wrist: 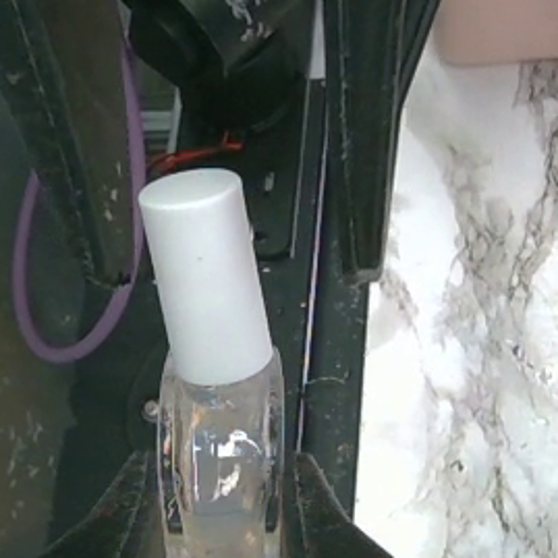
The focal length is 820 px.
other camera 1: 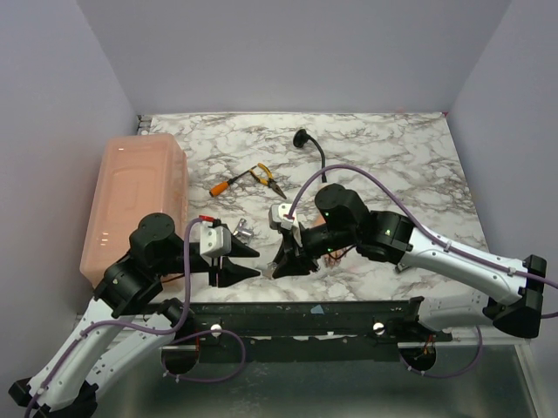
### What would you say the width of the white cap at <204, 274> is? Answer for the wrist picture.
0.015 m.

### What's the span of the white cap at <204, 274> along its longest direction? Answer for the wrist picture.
0.033 m.

